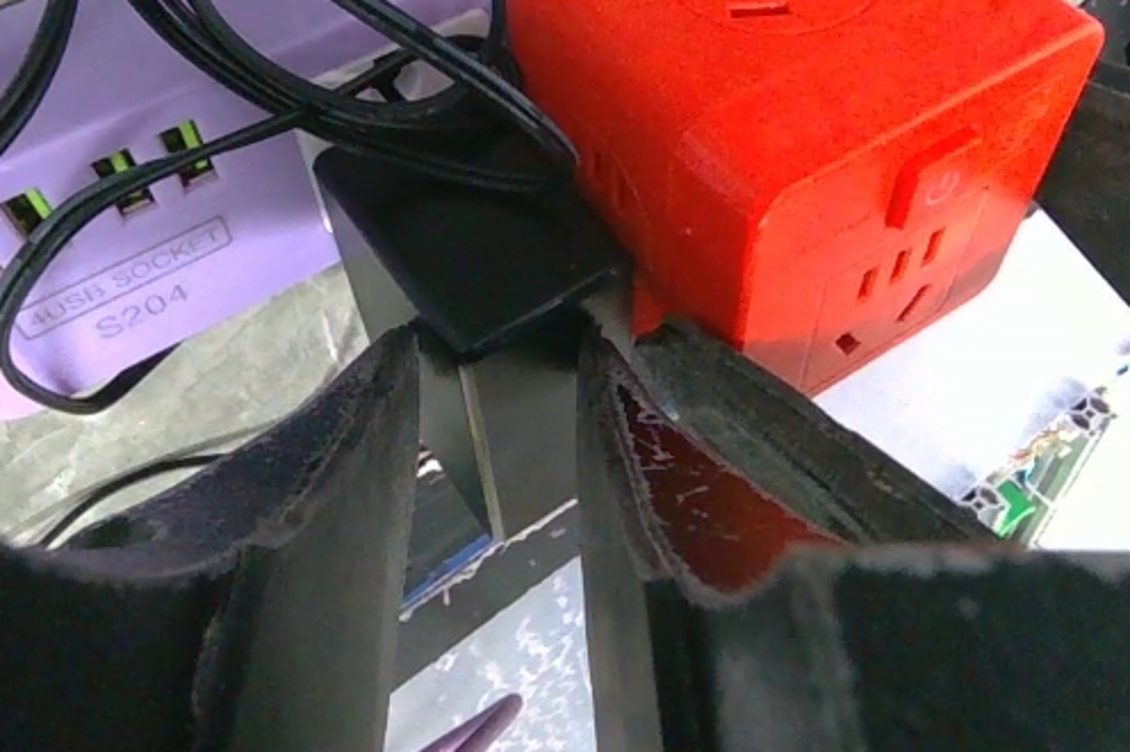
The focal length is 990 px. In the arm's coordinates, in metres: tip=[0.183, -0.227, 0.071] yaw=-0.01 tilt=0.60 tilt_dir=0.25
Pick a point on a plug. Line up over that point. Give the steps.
Plug: at (452, 242)
Spot straight below the gripper: (497, 351)
Offset right in the picture ~ -0.002 m
Offset up in the picture ~ 0.019 m
Picture right, in the arm's axes = (cos(yaw), sin(yaw)) = (cos(-0.01), sin(-0.01)) = (1.000, -0.010)
Picture up, in the arm's axes = (-sin(yaw), cos(yaw)) = (0.010, 1.000)
Move = offset right * picture right + offset up * picture up = -0.002 * (1.000, -0.010) + 0.019 * (0.010, 1.000) = (-0.002, 0.019) m
New position = tip + move = (0.183, -0.227) + (-0.002, 0.019) = (0.181, -0.208) m
Length of the move = sqrt((-0.002)**2 + 0.019**2) = 0.019 m
Lined up already (within 0.02 m)? 0.019 < 0.02, so yes
